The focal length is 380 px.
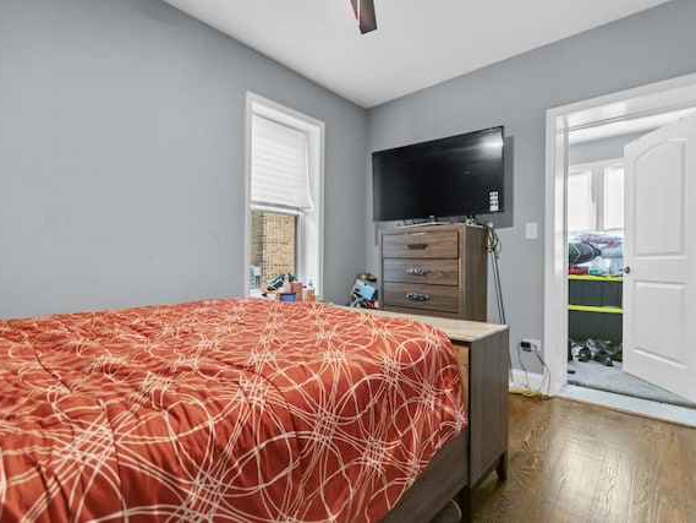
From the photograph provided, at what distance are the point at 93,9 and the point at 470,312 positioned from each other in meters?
2.97

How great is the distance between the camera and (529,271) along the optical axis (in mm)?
2900

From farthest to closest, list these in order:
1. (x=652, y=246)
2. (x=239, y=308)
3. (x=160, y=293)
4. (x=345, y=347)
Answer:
(x=652, y=246), (x=160, y=293), (x=239, y=308), (x=345, y=347)

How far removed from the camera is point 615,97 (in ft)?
8.28

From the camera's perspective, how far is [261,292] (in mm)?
3144

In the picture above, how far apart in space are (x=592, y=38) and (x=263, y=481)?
10.8 ft

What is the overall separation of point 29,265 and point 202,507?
184 cm

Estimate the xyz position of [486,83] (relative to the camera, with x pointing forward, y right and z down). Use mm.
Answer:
(3126, 1132, -1458)

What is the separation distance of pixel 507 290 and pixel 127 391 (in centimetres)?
284

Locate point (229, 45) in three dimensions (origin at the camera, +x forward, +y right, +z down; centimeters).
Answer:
(266, -86, -155)

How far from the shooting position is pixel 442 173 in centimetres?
314

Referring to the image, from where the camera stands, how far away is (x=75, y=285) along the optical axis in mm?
1943

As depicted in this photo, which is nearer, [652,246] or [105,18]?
[105,18]

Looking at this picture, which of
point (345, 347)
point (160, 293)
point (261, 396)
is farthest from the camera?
point (160, 293)

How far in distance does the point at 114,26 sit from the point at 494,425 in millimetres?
2822

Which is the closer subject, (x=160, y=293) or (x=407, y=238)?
(x=160, y=293)

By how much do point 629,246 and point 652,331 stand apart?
0.70 m

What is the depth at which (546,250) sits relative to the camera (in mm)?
2805

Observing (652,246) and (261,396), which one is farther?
(652,246)

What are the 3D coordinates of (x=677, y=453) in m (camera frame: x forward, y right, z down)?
(1.93, 1.64, 0.96)

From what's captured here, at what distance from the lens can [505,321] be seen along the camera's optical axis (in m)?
3.02

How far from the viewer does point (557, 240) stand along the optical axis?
9.10 ft

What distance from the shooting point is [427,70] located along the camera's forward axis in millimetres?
3172
